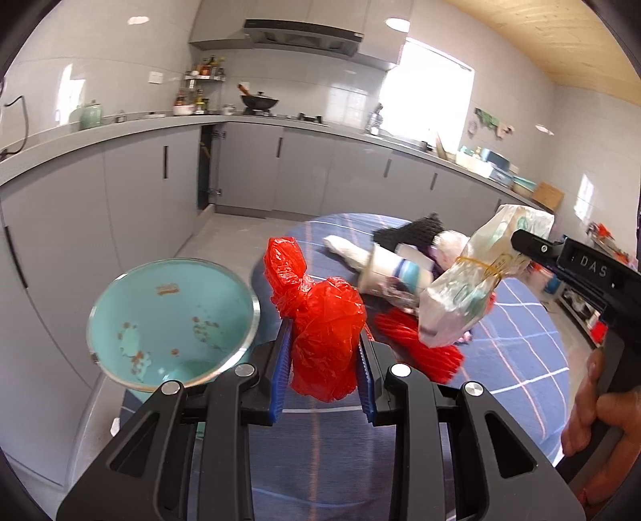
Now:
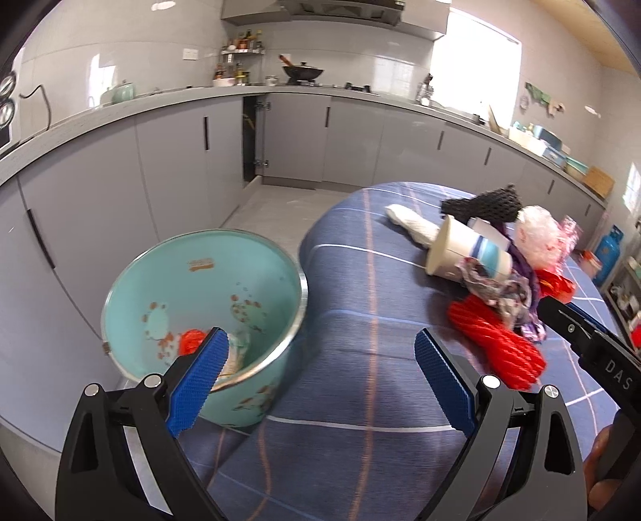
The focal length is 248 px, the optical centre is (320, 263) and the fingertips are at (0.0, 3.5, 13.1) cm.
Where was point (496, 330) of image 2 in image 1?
[415, 332]
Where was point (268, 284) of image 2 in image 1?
[225, 306]
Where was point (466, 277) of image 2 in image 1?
[385, 292]
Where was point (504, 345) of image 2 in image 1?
[422, 344]
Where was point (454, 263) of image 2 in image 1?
[377, 282]
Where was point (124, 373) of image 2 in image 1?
[118, 381]
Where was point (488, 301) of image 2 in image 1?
[404, 309]
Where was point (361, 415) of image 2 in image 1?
[306, 400]
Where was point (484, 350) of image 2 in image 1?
[406, 349]
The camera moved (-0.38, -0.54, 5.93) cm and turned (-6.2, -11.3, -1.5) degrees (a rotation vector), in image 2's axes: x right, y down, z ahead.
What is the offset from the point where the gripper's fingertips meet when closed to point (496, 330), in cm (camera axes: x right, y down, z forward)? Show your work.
Same point in image 1: (415, 332)
Lens distortion: too large to triangulate
Depth by eye ≈ 16.6 cm
Right of the camera ≈ 14.9 cm
Down from the camera ≈ 5.7 cm
From the fingertips = (right, down, depth) − fingertips = (14.9, 5.7, 16.6) − (0.0, 3.5, 13.1) = (14.9, 2.2, 3.5) cm
If I closed now, would that point be between the fingertips? no
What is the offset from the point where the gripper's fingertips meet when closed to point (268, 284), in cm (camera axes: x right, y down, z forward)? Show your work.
Same point in image 1: (225, 306)
Lens distortion: too large to triangulate
Depth by eye ≈ 32.5 cm
Right of the camera ≈ -7.0 cm
Down from the camera ≈ 2.8 cm
From the fingertips = (right, down, depth) − fingertips = (-7.0, 2.8, 32.5) − (0.0, 3.5, 13.1) = (-7.0, -0.7, 19.4) cm
If I closed now, would that point be between the fingertips? no
